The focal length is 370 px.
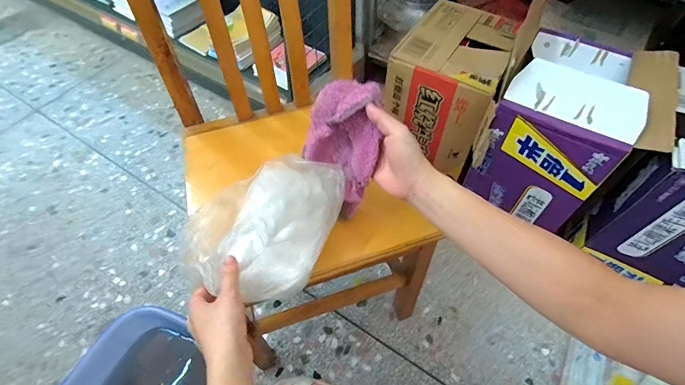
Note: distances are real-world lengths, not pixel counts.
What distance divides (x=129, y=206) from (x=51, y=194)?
24.6 cm

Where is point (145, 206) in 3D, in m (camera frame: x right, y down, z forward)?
(-0.574, 0.040, 1.066)

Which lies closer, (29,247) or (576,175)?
(576,175)

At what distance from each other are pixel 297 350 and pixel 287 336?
0.038m

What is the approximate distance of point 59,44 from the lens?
1.548m

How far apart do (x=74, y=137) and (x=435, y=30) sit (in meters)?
1.195

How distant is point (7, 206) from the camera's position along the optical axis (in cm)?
107.9

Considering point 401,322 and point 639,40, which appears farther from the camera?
point 639,40

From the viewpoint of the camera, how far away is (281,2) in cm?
58.6

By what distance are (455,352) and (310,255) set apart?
55.0 cm

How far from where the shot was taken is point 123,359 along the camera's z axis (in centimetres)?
78.1

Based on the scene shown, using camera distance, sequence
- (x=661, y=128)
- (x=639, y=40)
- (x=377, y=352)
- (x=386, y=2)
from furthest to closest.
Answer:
(x=386, y=2), (x=639, y=40), (x=377, y=352), (x=661, y=128)

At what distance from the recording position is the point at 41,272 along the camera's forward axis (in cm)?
95.4

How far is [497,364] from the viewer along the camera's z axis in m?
0.814

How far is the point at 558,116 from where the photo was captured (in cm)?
63.9

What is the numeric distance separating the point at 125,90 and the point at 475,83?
1.245 meters

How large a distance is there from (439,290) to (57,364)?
2.960ft

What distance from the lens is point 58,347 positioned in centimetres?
84.5

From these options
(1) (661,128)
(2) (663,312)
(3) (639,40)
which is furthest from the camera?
(3) (639,40)

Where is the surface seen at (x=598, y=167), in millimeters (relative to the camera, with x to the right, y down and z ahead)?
(458, -44, 655)

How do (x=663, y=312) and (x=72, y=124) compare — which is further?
(x=72, y=124)

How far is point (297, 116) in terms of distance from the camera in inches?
28.10

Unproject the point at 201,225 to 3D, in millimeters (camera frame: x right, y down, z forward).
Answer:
(-194, 45, 501)
